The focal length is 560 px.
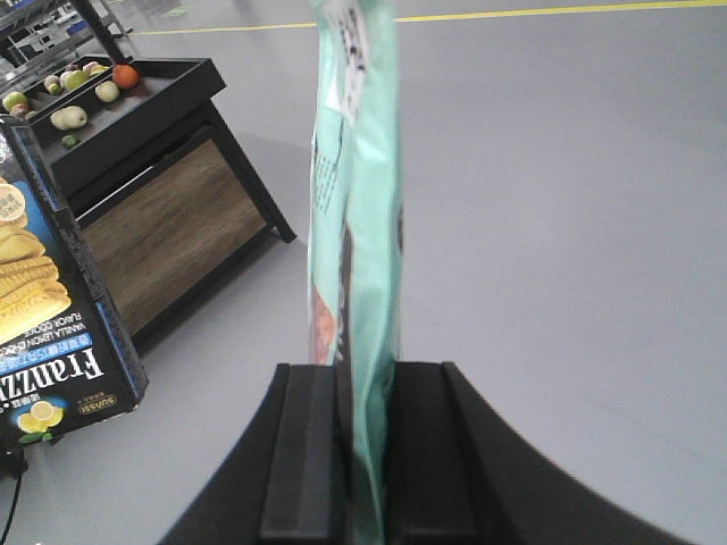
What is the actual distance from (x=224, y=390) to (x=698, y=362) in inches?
49.29

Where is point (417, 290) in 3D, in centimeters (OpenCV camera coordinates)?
(17.1, 10.7, 169.6)

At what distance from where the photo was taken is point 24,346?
32.7 centimetres

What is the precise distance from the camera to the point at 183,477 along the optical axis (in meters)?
1.53

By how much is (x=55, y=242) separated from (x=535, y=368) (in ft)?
3.94

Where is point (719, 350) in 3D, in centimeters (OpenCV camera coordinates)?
(75.2, 20.1, 118.9)

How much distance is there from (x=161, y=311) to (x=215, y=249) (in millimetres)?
286

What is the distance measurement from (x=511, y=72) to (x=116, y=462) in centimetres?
213.7

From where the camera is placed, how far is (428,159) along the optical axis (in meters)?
2.22

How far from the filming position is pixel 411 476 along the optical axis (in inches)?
3.27

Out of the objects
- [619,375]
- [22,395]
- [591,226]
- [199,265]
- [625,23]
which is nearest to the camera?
[22,395]

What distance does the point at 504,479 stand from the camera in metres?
0.07

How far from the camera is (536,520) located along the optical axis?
0.07 m

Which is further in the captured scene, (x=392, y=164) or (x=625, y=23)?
(x=625, y=23)

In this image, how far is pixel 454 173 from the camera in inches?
81.84

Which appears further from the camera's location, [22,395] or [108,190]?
[108,190]

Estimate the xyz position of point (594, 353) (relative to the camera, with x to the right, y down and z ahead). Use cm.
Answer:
(53.7, 22.8, 130.0)

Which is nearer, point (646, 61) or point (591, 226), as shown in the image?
point (591, 226)

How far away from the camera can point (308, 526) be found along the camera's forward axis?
0.07m

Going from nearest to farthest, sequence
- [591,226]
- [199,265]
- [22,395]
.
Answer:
[22,395] < [591,226] < [199,265]

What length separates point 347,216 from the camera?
101 mm

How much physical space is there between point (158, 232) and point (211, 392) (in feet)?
1.89

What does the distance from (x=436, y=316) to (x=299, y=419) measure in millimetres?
1519
